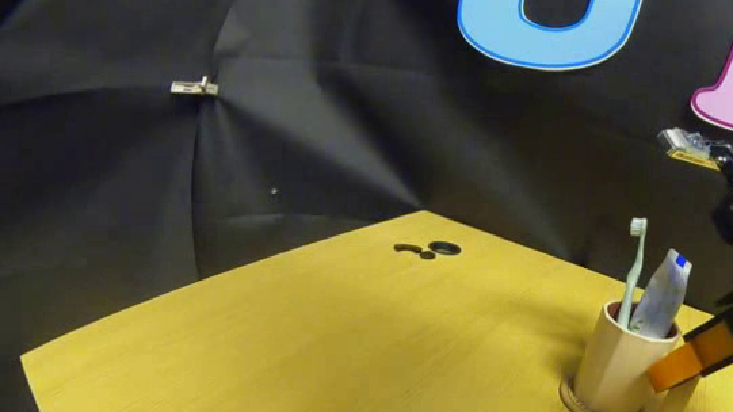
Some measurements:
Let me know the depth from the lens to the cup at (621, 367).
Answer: About 11.3 in from the camera.
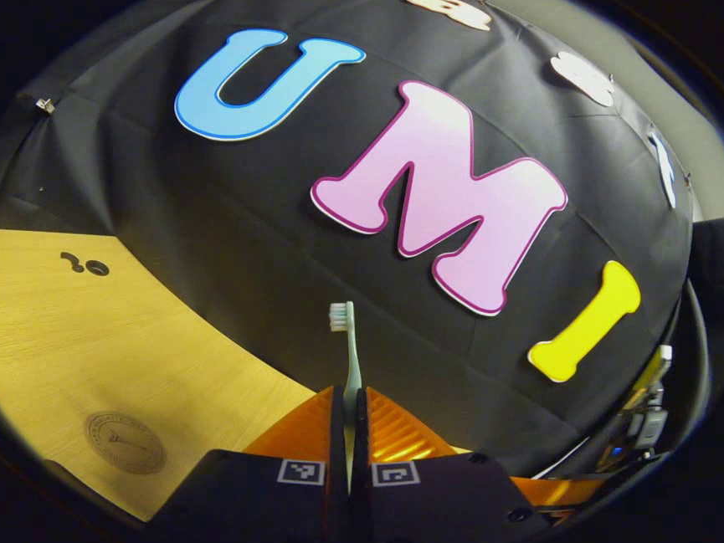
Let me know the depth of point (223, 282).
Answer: About 17.1 in from the camera.
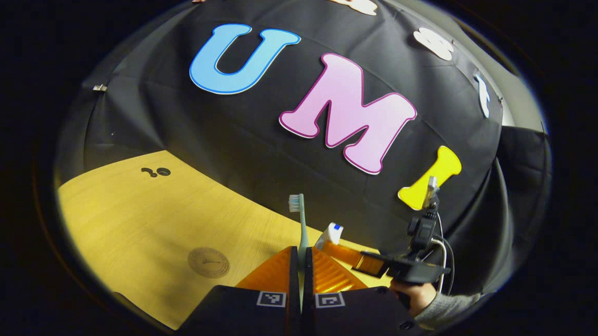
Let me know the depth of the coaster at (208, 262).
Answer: About 10.6 in from the camera.
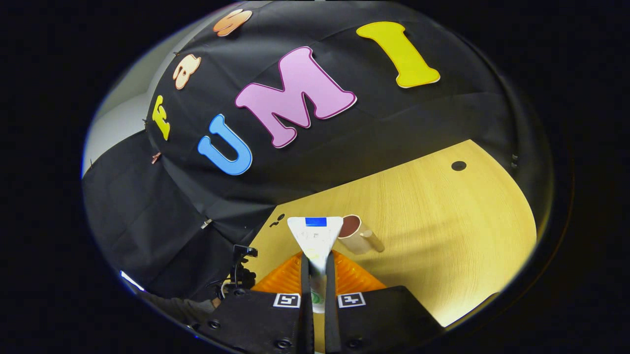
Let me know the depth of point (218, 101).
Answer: About 19.4 in from the camera.
